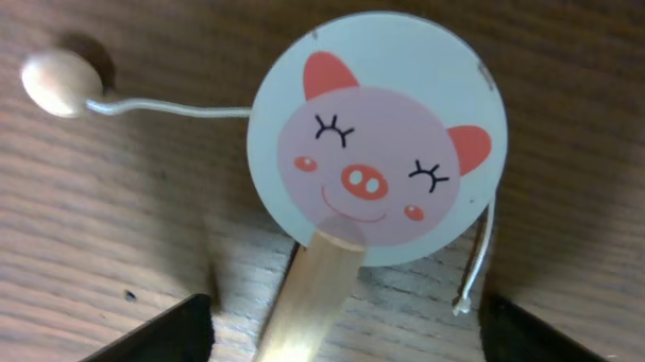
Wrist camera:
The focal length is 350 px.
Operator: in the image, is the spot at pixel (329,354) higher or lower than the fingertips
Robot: lower
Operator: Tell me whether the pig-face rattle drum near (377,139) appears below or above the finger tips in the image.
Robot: above
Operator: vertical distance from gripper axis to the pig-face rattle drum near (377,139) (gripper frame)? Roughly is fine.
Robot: up by 5 cm
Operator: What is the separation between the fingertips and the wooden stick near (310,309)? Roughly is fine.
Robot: 2 cm
